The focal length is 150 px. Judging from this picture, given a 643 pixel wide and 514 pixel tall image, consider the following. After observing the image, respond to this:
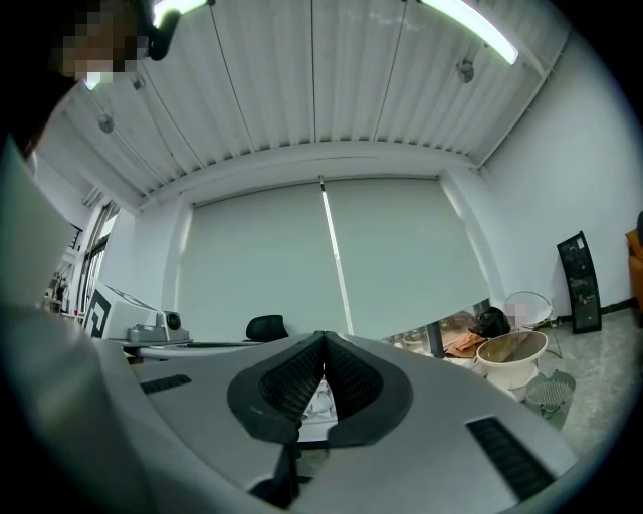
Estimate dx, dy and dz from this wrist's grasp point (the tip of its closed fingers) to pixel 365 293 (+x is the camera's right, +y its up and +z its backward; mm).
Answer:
(363, -264, -1189)

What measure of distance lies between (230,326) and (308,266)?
36.26 inches

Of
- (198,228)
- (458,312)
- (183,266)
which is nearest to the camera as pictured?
(458,312)

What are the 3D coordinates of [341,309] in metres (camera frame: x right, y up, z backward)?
(0.138, -0.443, -1.247)

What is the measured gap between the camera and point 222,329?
3.839ft

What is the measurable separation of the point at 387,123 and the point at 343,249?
5.378 ft

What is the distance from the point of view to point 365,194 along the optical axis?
5.549 feet

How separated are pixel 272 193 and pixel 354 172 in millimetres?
1057

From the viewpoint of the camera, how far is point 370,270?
4.491ft

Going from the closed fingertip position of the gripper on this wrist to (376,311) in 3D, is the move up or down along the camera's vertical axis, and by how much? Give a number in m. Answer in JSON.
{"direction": "down", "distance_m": 0.416}

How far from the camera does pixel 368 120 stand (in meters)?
1.367

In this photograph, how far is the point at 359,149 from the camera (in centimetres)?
156.0

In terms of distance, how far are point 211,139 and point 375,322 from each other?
2557mm

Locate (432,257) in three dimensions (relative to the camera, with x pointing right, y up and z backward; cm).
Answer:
(114.3, 0.3, -141.7)

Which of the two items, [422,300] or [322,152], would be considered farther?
[322,152]

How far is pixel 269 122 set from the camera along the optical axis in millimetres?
1249

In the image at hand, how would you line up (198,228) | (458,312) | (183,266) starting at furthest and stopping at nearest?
(198,228) → (183,266) → (458,312)

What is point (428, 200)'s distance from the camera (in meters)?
1.698

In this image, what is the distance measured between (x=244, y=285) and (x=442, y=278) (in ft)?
6.476

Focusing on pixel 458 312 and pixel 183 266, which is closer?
pixel 458 312

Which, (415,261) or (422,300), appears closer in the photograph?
(422,300)

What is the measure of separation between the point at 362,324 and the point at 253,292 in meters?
1.002

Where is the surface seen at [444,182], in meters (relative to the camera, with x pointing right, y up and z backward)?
(1.773, 1.123, -1.766)

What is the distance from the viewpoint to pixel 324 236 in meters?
1.489

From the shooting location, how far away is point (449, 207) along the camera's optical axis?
167.9 cm

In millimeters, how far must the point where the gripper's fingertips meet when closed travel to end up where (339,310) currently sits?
1213

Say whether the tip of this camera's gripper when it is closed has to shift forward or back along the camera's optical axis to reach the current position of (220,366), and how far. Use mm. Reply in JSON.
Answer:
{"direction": "back", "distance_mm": 52}
